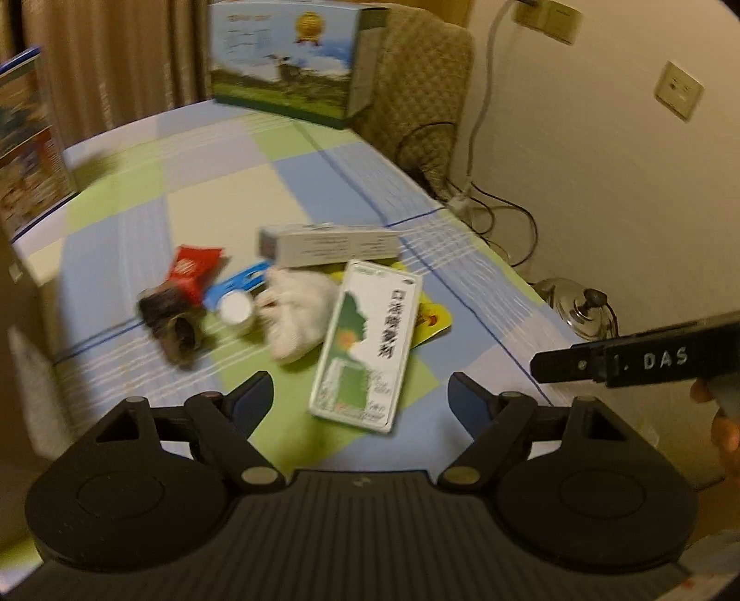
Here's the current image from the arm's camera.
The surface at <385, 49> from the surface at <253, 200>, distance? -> 499 mm
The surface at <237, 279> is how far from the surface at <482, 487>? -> 284 mm
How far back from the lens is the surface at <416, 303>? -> 242 mm
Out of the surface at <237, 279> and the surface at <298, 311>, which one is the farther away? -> the surface at <237, 279>
